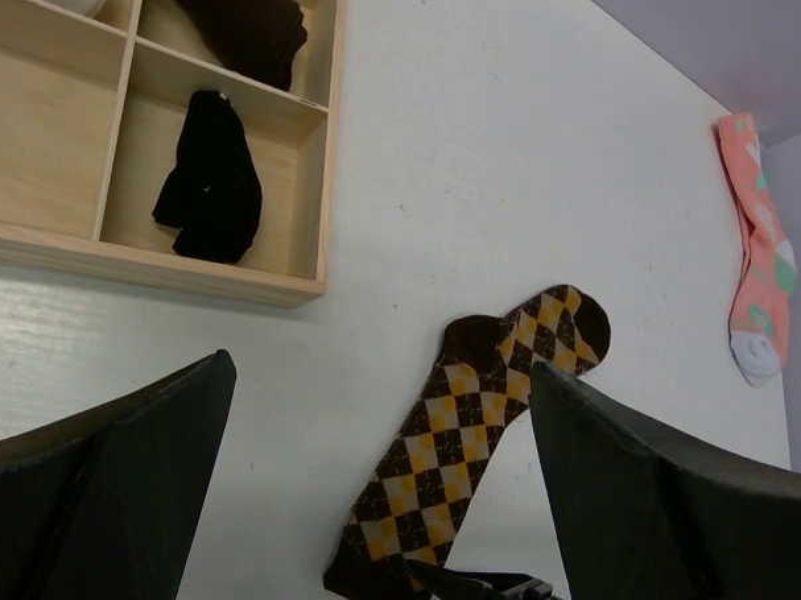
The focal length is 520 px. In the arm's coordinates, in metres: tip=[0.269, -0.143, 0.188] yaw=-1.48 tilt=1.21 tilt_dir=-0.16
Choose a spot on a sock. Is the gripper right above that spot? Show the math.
Sock: pixel (407, 516)
Spot straight below the gripper: (217, 402)
Offset right in the image ≈ 0.127 m
Offset up in the image ≈ -0.068 m
Image right, in the arm's axes = (cos(yaw), sin(yaw)) = (cos(-1.48), sin(-1.48)) = (0.091, -0.996)
Image up, in the arm's axes = (-sin(yaw), cos(yaw)) = (0.996, 0.091)
Move = offset right · image right + offset up · image up = 0.127 · (0.091, -0.996) + (-0.068) · (0.996, 0.091) = (-0.056, -0.133) m
Target = tip + move = (0.269, -0.143) + (-0.056, -0.133) = (0.213, -0.276) m
Distance to move = √((-0.056)² + (-0.133)²) = 0.144 m
Lined up (within 0.02 m)? 0.144 ≥ 0.02, so no
